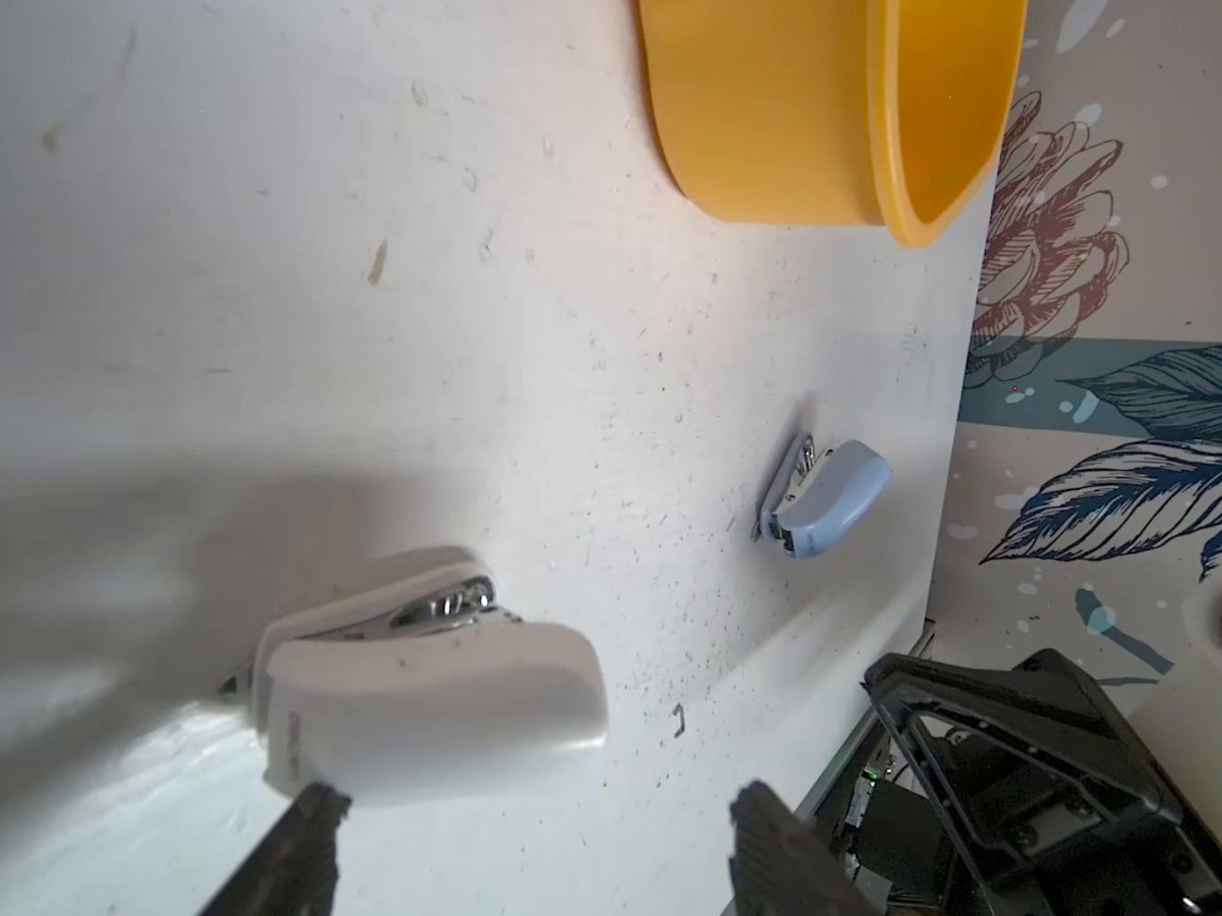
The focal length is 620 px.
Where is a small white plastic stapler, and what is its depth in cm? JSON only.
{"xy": [432, 694], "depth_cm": 10.2}
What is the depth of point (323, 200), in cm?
10.9
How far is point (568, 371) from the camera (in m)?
0.165
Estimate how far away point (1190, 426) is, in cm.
54.2
